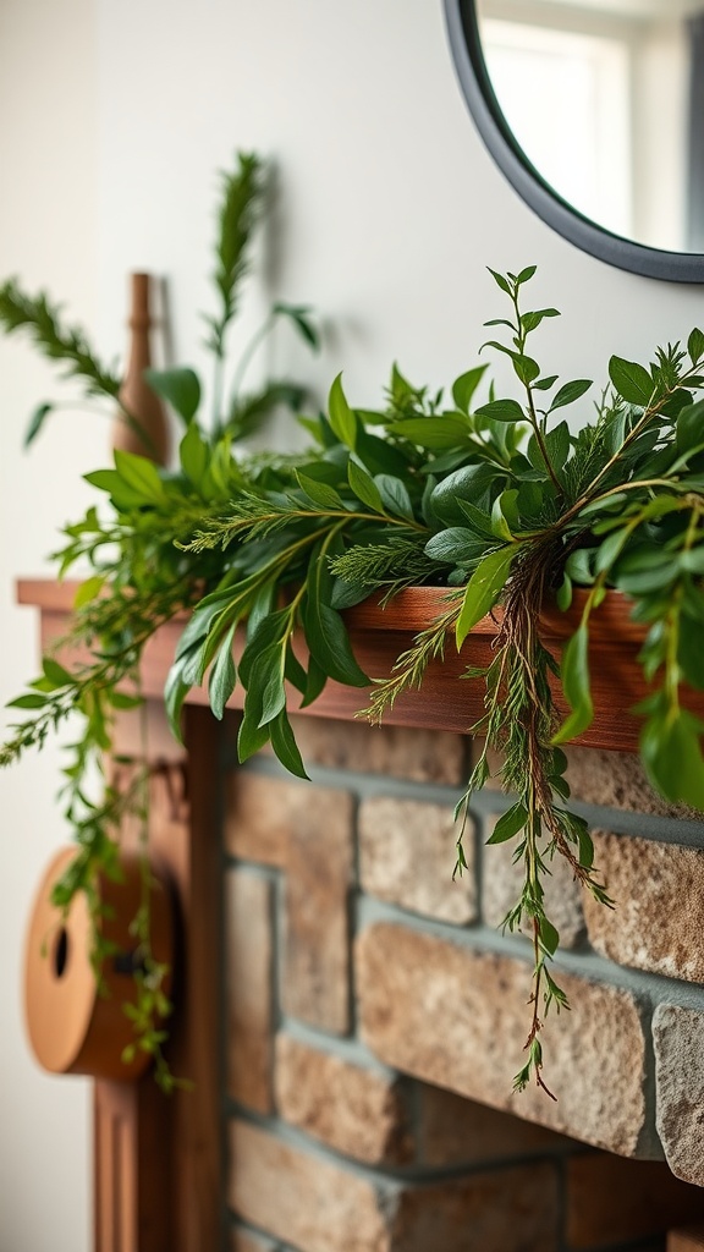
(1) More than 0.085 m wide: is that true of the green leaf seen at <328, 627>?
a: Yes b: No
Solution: b
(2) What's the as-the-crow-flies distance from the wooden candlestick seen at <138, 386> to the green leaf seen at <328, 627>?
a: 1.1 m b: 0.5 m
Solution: a
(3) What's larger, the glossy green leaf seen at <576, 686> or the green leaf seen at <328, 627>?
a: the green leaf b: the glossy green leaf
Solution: a
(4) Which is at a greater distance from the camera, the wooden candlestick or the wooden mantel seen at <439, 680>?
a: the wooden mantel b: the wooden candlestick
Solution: b
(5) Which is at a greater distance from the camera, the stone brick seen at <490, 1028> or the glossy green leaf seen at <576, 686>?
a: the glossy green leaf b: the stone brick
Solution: b
